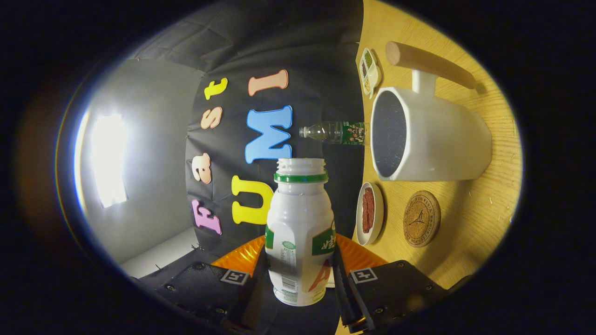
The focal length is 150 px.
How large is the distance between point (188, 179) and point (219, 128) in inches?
23.94

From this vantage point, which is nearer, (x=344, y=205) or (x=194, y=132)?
(x=344, y=205)

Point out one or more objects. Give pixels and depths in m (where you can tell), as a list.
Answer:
- coaster (422, 218): 0.108 m
- little dish (369, 213): 0.283 m
- table (484, 218)
- cup (428, 137): 0.048 m
- wooden handle (430, 63)
- bottle (300, 232): 0.090 m

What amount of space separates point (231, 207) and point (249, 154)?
41.6 cm

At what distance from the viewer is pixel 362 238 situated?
28.9cm

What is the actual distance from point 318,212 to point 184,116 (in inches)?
66.32

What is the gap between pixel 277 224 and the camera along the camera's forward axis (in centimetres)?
9.5

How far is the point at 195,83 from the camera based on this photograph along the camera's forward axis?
98.4cm

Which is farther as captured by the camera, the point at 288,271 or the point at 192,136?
the point at 192,136

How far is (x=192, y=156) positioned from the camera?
1.017m

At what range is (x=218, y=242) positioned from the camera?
94.8 centimetres

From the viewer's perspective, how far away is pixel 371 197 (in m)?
0.282

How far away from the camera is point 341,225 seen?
2.398 feet

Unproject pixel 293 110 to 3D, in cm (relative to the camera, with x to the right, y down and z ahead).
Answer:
(-4.7, -39.0, 76.3)

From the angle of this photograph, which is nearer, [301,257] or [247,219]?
[301,257]

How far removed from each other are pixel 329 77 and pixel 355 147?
47.5cm

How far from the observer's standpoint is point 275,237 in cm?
9.5

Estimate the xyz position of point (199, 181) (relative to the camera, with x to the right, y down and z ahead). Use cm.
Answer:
(-80.5, 7.1, 100.4)
